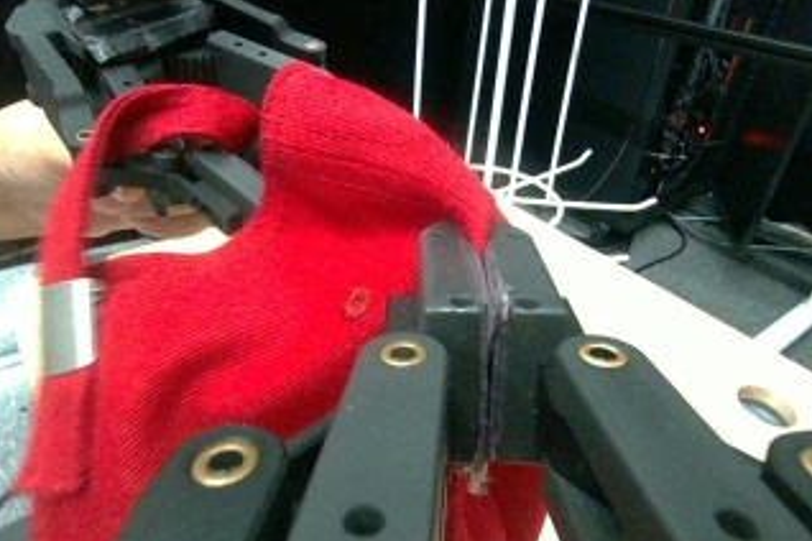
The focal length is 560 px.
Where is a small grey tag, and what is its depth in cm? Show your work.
Location: (67, 325)
Opposite edges: (67, 281), (67, 371)
Apparent span = 371 - 281 = 90 px
Real span: about 1.9 cm
Distance = focal length * real span / apparent span = 560 * 1.9 / 90 = 11.8 cm
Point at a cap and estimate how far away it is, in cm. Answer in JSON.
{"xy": [297, 294], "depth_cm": 11.6}
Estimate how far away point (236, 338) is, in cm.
11.4
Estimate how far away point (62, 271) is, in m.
0.12
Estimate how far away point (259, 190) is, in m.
0.15
